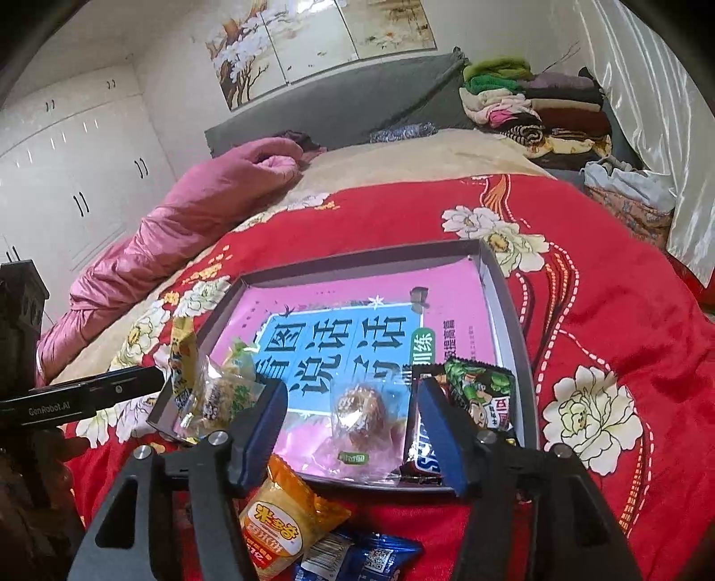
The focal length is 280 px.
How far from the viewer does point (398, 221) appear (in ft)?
1.321

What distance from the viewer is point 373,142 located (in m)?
1.527

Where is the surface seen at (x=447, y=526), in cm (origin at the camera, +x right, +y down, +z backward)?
(4.8, 11.2, -10.5)

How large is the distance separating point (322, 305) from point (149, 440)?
0.758 ft

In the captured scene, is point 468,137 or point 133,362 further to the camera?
point 468,137

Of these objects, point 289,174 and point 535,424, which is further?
point 289,174

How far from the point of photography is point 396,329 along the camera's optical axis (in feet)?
0.759

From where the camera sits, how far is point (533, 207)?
33.8cm

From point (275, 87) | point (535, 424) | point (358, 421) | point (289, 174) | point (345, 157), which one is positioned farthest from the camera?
point (275, 87)

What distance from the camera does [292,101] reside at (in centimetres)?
158.0

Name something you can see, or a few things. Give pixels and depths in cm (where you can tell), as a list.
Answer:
- clear-wrapped brown snack (360,414)
- orange packet (286,514): 10.3 cm
- red floral bedspread (603,313)
- shallow box (500,295): 20.0 cm

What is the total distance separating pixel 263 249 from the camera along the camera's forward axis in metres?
0.457

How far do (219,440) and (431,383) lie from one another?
8.2cm

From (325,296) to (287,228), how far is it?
26.7 centimetres

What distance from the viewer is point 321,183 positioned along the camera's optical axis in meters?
0.816

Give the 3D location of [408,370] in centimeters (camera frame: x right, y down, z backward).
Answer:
(3.9, 4.3, -19.7)

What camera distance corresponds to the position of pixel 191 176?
0.655 m

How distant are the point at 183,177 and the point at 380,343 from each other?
0.842m
